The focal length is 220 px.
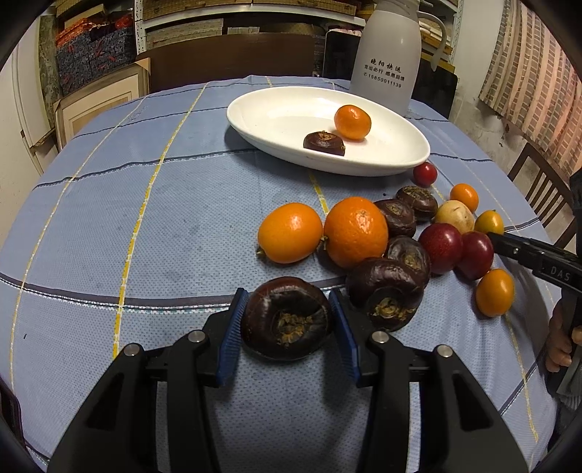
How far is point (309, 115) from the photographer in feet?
0.988

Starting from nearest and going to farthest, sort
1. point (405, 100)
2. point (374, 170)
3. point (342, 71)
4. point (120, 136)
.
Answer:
point (374, 170) < point (120, 136) < point (405, 100) < point (342, 71)

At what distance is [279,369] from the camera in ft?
0.345

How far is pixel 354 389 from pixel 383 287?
0.059 metres

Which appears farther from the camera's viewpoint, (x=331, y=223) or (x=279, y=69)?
(x=279, y=69)

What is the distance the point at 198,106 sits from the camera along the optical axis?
0.331m

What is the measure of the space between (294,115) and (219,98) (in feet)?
0.599

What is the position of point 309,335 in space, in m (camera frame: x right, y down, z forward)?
(0.010, 0.044, 0.097)

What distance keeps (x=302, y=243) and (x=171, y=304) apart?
3.51 inches

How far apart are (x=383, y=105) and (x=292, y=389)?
1.593ft

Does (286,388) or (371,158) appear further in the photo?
(371,158)

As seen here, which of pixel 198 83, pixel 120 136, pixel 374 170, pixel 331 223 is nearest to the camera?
pixel 331 223

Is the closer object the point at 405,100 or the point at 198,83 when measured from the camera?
the point at 405,100

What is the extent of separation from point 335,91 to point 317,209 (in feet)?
0.914

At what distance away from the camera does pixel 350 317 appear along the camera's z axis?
90 mm

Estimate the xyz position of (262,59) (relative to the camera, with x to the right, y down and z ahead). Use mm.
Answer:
(-125, -889, 839)

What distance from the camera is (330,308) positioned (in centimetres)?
10.5

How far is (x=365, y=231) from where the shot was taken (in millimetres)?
120

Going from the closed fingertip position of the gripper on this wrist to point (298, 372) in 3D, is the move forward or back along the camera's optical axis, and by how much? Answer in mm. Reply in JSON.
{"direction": "back", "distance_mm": 25}

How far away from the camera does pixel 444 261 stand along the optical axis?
131 millimetres

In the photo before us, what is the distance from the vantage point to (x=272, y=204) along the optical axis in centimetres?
18.0

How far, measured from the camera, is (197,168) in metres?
0.207

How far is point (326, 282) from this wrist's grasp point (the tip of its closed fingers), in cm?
2.8

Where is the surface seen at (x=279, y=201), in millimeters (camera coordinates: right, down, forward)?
(-6, -32, 183)

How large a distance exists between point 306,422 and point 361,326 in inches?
2.44

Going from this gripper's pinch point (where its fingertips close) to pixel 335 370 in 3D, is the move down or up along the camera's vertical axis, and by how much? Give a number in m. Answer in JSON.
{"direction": "down", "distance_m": 0.037}

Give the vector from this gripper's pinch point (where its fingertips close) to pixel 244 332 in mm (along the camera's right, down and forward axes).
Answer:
(-20, 9, -32)
